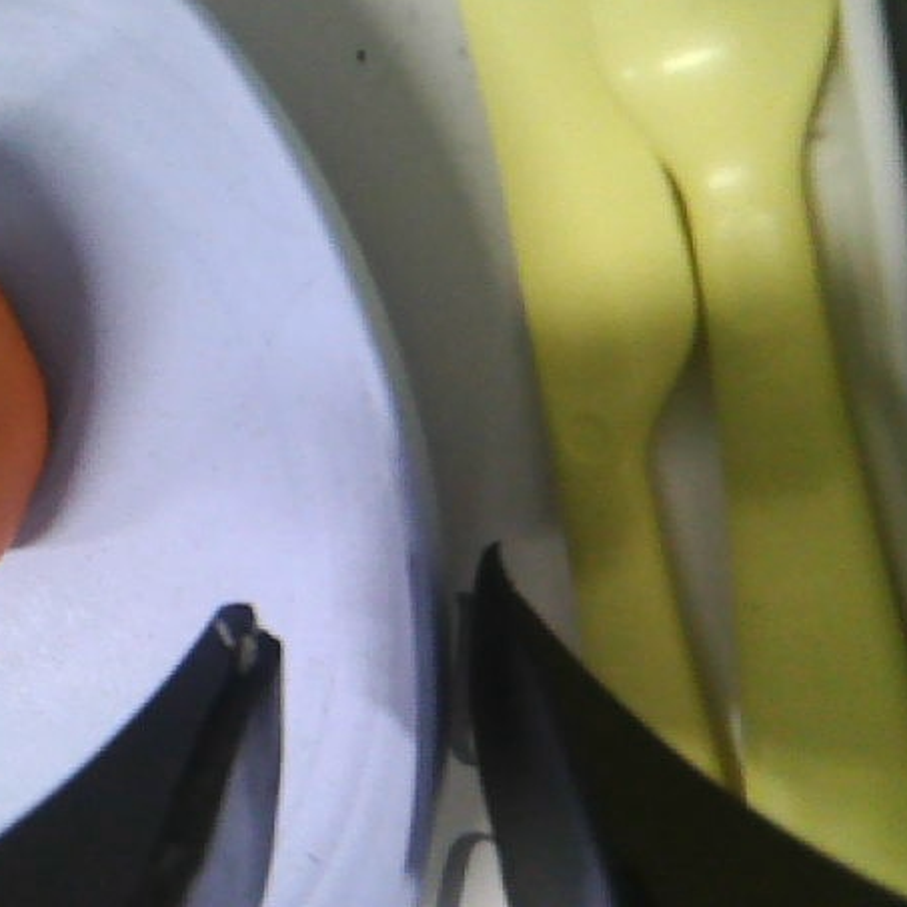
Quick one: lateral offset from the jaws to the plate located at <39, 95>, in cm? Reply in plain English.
5.6 cm left, more or less.
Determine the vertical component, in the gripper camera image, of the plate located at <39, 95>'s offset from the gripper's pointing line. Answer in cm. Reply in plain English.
Just 6.1 cm up.
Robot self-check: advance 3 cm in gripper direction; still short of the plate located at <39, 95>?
Yes
